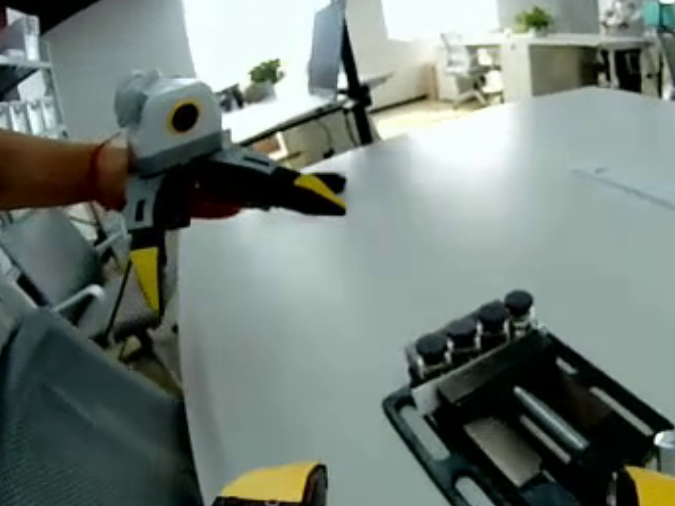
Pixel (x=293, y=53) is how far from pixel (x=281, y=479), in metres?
It's about 4.430 metres.

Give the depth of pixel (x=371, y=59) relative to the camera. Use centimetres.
Approximately 443.2 centimetres.

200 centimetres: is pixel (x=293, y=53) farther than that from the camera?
Yes.

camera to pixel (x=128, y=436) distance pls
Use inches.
That's 10.9 inches.

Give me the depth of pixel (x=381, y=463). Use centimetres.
Looks like 24.5 centimetres.

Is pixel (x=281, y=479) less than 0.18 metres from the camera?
Yes.

